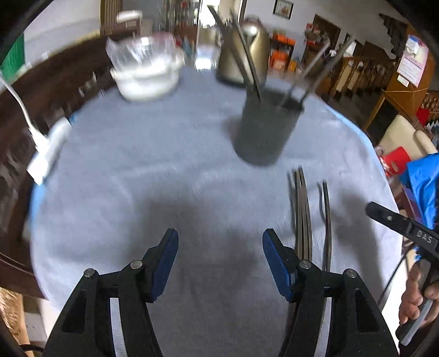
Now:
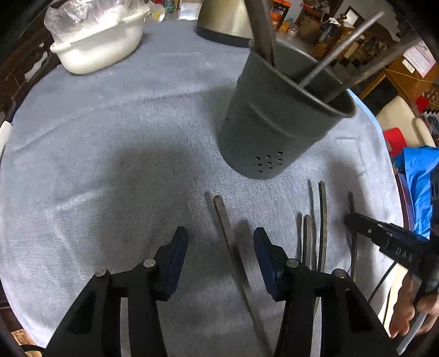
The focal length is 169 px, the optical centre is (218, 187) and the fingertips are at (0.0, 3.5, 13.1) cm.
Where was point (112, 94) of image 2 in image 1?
[159, 118]
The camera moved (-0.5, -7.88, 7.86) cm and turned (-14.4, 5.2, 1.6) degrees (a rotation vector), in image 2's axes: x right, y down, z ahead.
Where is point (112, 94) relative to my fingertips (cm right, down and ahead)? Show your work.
In image 1: (159, 118)
Lens distortion: too large to triangulate
Depth by eye ≈ 16.8 cm
Right of the camera ≈ -14.3 cm
Down from the camera ≈ -12.5 cm
Offset = (right, down, depth) − fingertips = (-14.3, -12.5, 16.8) − (0.0, 3.5, 13.1) = (-14.3, -16.0, 3.7) cm
Between the fingers? no
